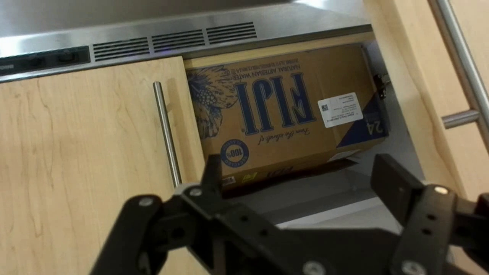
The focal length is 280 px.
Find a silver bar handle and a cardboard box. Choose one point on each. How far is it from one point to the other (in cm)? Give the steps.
Silver bar handle: pixel (157, 85), depth ≈ 39.9 cm
Cardboard box: pixel (287, 112), depth ≈ 47.9 cm
Offset in the image plane ≈ 20.0 cm
Depth offset = 47.9 − 39.9 = 8.0 cm
Distance = √(offset in the image plane² + depth offset²) = √(20.0² + 8.0²) = 21.5 cm
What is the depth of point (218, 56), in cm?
48.2
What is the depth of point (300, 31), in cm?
49.0
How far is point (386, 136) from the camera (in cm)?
50.2
